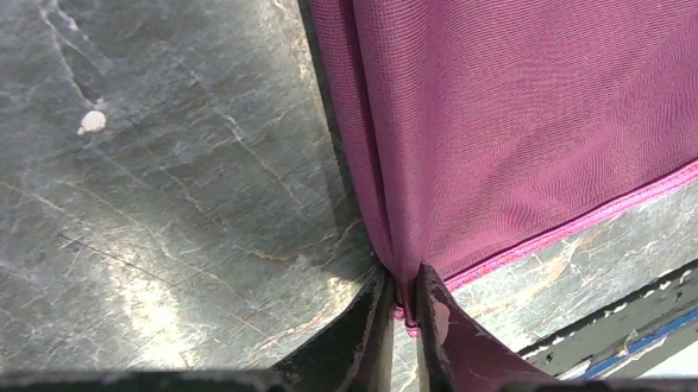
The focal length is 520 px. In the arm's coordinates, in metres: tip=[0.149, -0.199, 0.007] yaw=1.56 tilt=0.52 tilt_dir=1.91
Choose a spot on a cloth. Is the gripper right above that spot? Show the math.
Cloth: at (557, 58)
Where the gripper would land: (397, 269)
Offset right in the image ≈ 0.042 m
Offset up in the image ≈ 0.058 m
Image right, in the arm's axes = (cos(yaw), sin(yaw)) = (cos(1.56), sin(1.56)) = (0.011, 1.000)
Image up, in the arm's axes = (-sin(yaw), cos(yaw)) = (-1.000, 0.011)
Move = offset right · image right + offset up · image up = 0.042 · (0.011, 1.000) + 0.058 · (-1.000, 0.011) = (-0.058, 0.043) m
New position = tip + move = (0.149, -0.199) + (-0.058, 0.043) = (0.091, -0.156) m
Distance to move = √((-0.058)² + 0.043²) = 0.072 m
Lined up (within 0.02 m)? 0.072 ≥ 0.02, so no
